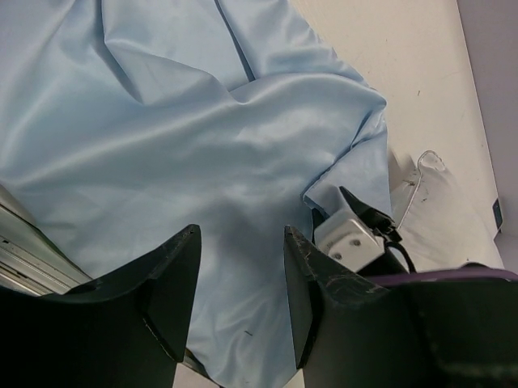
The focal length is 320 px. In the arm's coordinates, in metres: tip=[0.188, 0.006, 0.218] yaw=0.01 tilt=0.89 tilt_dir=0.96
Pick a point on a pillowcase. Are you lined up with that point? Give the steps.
Pillowcase: at (202, 129)
Where the gripper would land if lowered vertically: (127, 179)
Gap right in the image ≈ 0.082 m
Gap up in the image ≈ 0.049 m
Image right, in the arm's axes = (cos(yaw), sin(yaw)) = (cos(0.01), sin(0.01)) = (1.000, 0.010)
Image up, in the arm's axes = (-sin(yaw), cos(yaw)) = (-0.010, 1.000)
Move = gap right · image right + gap up · image up = 0.082 · (1.000, 0.010) + 0.049 · (-0.010, 1.000) = (0.082, 0.050) m
New position = tip + move = (0.188, 0.006) + (0.082, 0.050) = (0.270, 0.056) m
Distance to move = √(0.082² + 0.050²) = 0.096 m
Lined up (within 0.02 m)? 0.096 ≥ 0.02, so no
